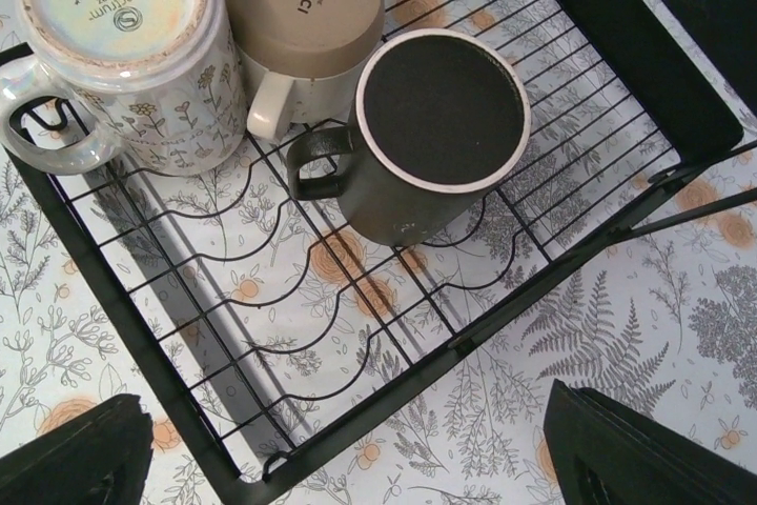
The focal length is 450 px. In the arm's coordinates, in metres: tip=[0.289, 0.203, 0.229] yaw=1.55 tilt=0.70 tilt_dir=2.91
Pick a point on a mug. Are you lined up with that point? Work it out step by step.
Mug: at (429, 144)
Spot straight below the gripper: (306, 382)
Gap right in the picture ≈ 0.045 m
Gap up in the picture ≈ 0.107 m
Picture right, in the arm's axes = (cos(yaw), sin(yaw)) = (cos(1.55), sin(1.55)) = (0.021, 1.000)
Picture up, in the arm's axes = (-sin(yaw), cos(yaw)) = (-1.000, 0.021)
Move = gap right · picture right + gap up · picture up = 0.045 · (0.021, 1.000) + 0.107 · (-1.000, 0.021) = (-0.106, 0.047) m
New position = tip + move = (0.289, 0.203) + (-0.106, 0.047) = (0.183, 0.250) m
Length of the move = √((-0.106)² + 0.047²) = 0.116 m
Lined up (within 0.02 m)? 0.116 ≥ 0.02, so no
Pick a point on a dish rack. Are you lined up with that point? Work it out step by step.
Dish rack: at (633, 120)
Spot straight below the gripper: (306, 382)
Gap right in the picture ≈ 0.262 m
Gap up in the picture ≈ 0.207 m
Picture right, in the arm's axes = (cos(yaw), sin(yaw)) = (cos(1.55), sin(1.55)) = (0.021, 1.000)
Picture up, in the arm's axes = (-sin(yaw), cos(yaw)) = (-1.000, 0.021)
Move = gap right · picture right + gap up · picture up = 0.262 · (0.021, 1.000) + 0.207 · (-1.000, 0.021) = (-0.201, 0.266) m
New position = tip + move = (0.289, 0.203) + (-0.201, 0.266) = (0.088, 0.469) m
Length of the move = √((-0.201)² + 0.266²) = 0.333 m
Lined up (within 0.02 m)? 0.333 ≥ 0.02, so no
